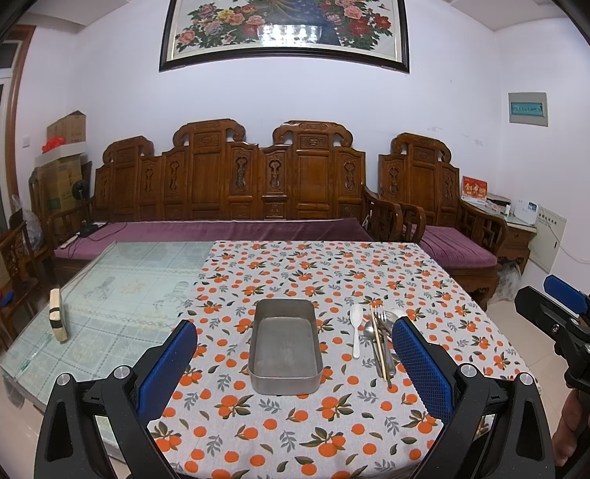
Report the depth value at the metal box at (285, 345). 0.449 meters
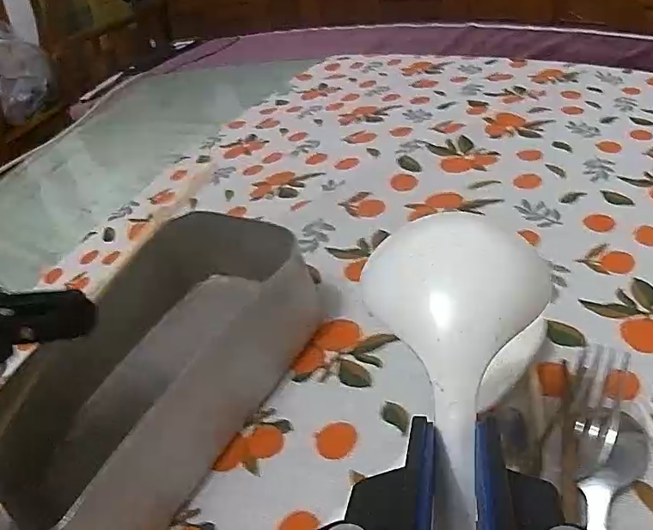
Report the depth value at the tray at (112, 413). 0.296 meters
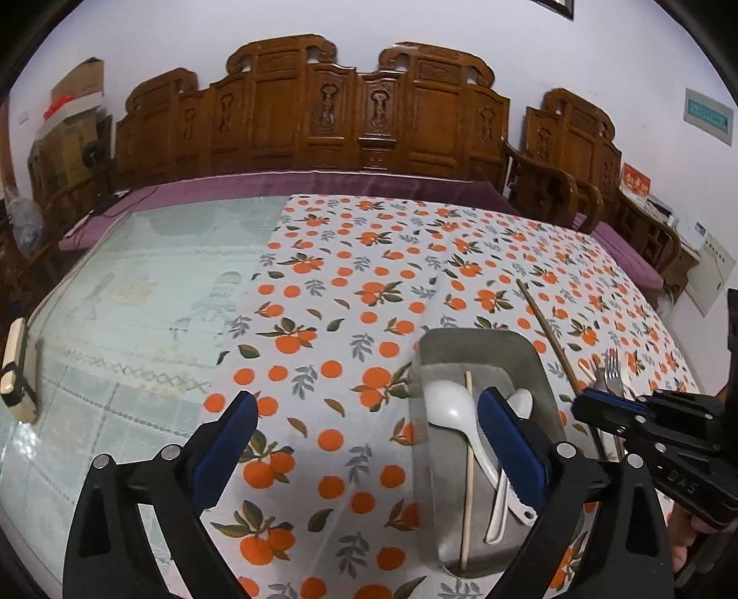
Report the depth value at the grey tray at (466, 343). 0.267 meters
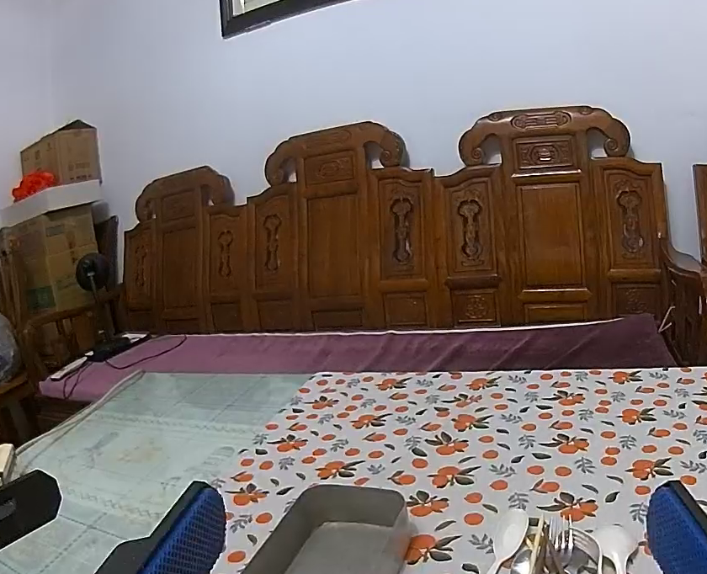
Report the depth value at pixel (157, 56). 1.993 meters
